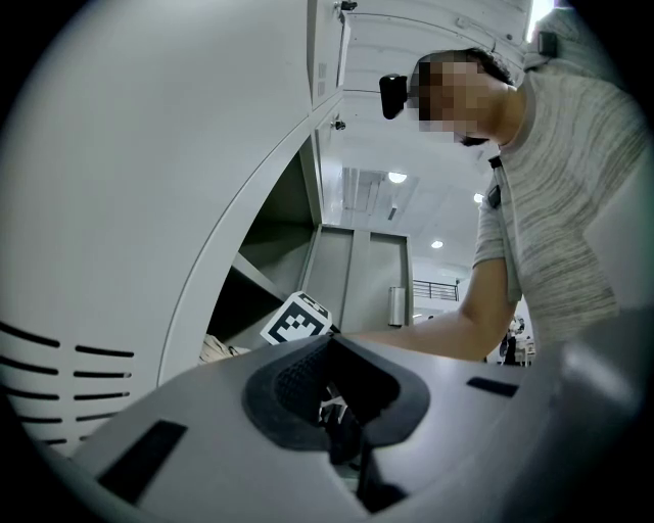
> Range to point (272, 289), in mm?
It's roughly 282 mm from the lens.
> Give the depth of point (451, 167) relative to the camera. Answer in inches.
Estimated at 42.6 in.
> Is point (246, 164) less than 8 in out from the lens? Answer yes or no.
Yes
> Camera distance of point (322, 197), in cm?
36.2 cm from the camera.
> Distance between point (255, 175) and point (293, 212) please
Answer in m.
Roughly 0.292 m.
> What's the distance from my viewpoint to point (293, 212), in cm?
39.7 cm or so.
